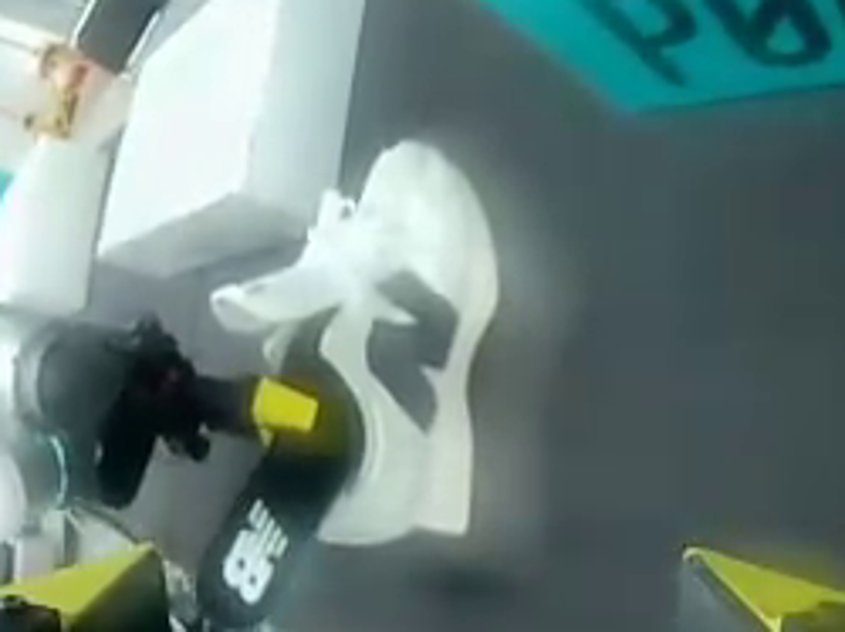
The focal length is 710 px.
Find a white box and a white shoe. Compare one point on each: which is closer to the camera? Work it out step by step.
White box: at (238, 109), depth ≈ 62.3 cm
White shoe: at (397, 268), depth ≈ 46.7 cm
Depths: 46.7 < 62.3
Answer: white shoe
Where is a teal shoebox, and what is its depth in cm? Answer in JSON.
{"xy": [674, 21], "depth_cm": 32.4}
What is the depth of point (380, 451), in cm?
42.2
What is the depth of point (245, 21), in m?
0.670
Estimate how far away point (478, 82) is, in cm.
55.2
